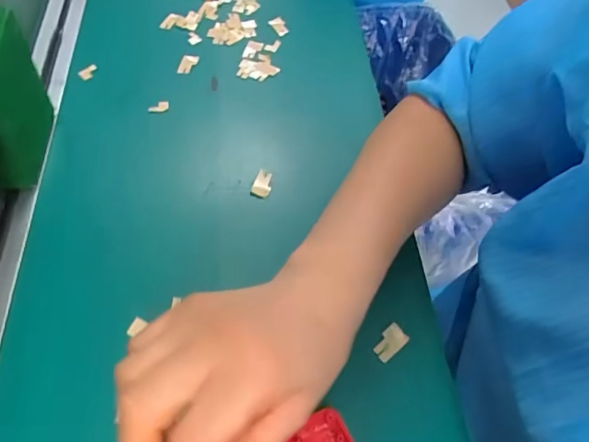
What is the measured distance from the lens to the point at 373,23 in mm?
815

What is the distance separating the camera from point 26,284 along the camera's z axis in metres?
0.511

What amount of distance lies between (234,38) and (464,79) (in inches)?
10.75

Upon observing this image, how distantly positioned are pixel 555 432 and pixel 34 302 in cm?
49.8

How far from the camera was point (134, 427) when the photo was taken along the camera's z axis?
7.19 inches

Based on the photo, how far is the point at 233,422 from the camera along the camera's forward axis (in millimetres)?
190

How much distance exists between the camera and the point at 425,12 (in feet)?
2.714

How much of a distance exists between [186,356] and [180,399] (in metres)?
0.017

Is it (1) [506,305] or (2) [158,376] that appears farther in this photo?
(1) [506,305]

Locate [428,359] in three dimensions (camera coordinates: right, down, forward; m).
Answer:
(0.100, 0.105, 0.382)

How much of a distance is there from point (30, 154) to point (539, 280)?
1.207 ft

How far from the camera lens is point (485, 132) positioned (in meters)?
0.327

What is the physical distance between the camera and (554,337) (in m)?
0.261

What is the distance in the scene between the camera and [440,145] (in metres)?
0.326

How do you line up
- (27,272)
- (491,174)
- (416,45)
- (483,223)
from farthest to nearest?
1. (416,45)
2. (483,223)
3. (27,272)
4. (491,174)

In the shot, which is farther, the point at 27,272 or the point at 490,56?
the point at 27,272

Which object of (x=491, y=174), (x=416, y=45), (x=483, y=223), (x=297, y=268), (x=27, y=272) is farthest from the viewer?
(x=416, y=45)

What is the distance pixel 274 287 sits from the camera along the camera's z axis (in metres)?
0.250

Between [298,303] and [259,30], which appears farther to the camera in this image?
[259,30]

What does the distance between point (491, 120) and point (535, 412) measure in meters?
0.171

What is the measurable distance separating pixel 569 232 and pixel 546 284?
30mm

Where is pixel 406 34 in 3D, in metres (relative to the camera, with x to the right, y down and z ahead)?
(0.181, -0.305, 0.834)

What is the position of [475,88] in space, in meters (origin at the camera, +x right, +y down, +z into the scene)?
(0.113, -0.083, 0.323)
